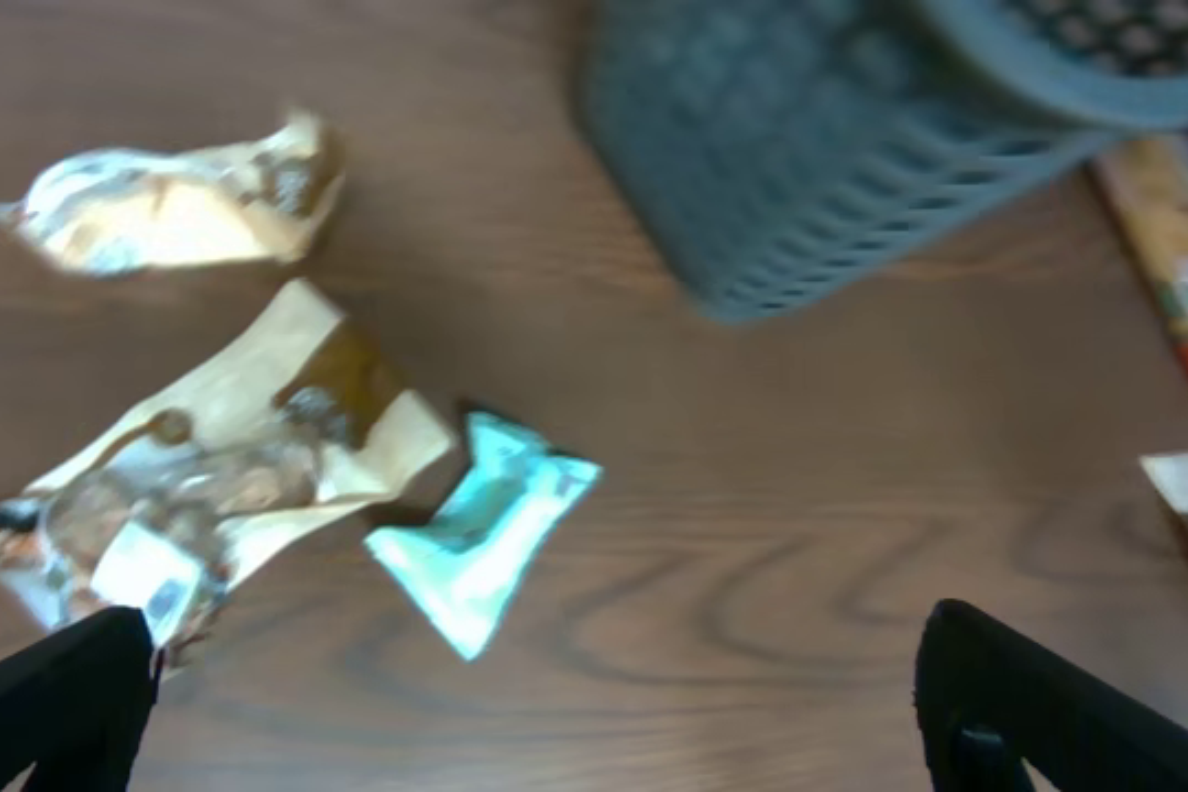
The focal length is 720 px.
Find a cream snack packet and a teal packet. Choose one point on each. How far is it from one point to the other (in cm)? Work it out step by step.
Cream snack packet: pixel (126, 210), depth ≈ 40.6 cm
Teal packet: pixel (454, 559), depth ≈ 36.8 cm
Difference in the image plane ≈ 26.9 cm
Depth difference = 40.6 − 36.8 = 3.8 cm
Total distance = √(difference in the image plane² + depth difference²) = √(26.9² + 3.8²) = 27.2 cm
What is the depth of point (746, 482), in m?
0.463
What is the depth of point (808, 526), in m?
0.460
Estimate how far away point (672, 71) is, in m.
0.394
